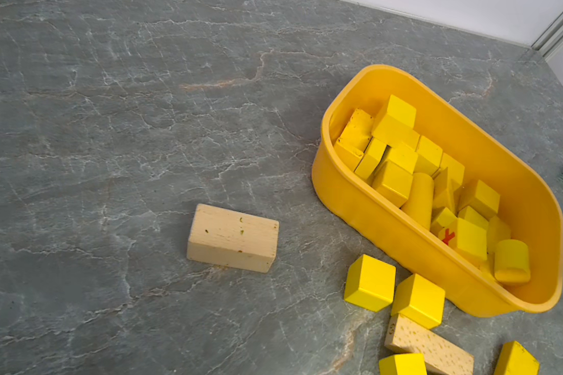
Query: How much is the distance from the smooth yellow cylinder at (417,206) to the plain tan wooden block at (232,239) (centimeters)? Leave out the unit.
Result: 17.4
Query: Measure longest side of the plain tan wooden block at (232,239). [centimeters] Leave out the unit.
Result: 5.9
Query: Between the smooth yellow cylinder at (417,206) and the plain tan wooden block at (232,239), what's closest to the camera?
Result: plain tan wooden block
